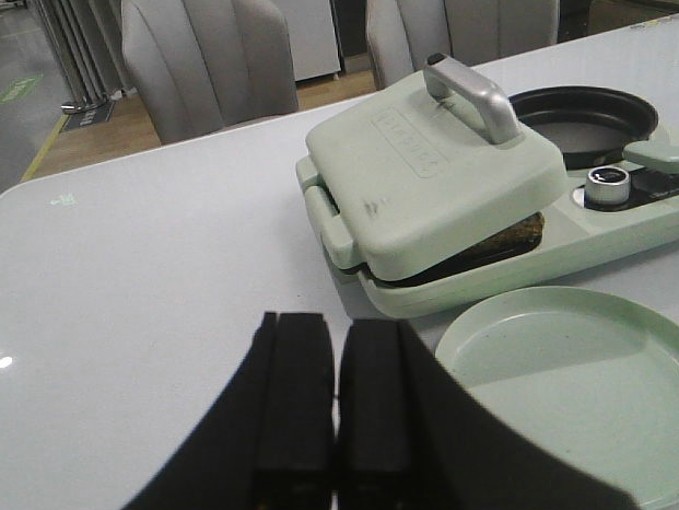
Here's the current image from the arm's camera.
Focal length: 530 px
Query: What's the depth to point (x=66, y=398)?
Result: 457 mm
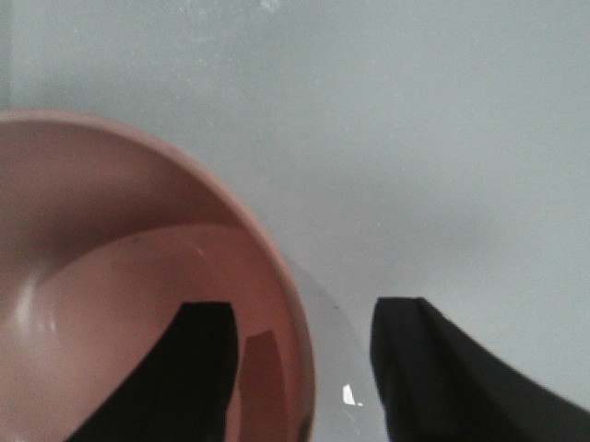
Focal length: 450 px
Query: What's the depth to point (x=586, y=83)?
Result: 158 mm
